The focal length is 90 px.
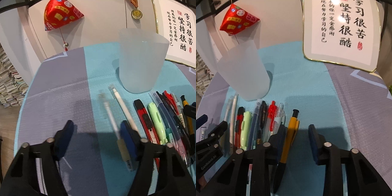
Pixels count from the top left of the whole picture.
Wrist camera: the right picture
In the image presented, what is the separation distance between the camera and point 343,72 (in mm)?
178

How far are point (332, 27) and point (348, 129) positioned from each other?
209mm

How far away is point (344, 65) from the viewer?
0.620 feet

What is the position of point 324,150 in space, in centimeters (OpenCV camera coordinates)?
(2.7, 4.5, 6.8)

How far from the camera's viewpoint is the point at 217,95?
206 mm

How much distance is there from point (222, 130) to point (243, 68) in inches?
4.38

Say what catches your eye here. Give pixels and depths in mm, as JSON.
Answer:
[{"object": "yellow pen", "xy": [290, 136], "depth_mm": 119}]

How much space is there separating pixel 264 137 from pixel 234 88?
100 millimetres

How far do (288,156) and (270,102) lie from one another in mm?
96

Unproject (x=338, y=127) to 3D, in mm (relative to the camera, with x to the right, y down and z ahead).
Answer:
(65, 42, 120)

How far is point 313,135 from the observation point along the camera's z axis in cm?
9.0

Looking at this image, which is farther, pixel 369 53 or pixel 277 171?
pixel 369 53

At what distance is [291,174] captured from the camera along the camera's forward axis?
9.3cm

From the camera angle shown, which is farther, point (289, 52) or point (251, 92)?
point (289, 52)

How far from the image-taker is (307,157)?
10.4 centimetres

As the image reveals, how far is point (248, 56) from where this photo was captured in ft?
0.357

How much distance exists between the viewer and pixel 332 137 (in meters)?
0.114
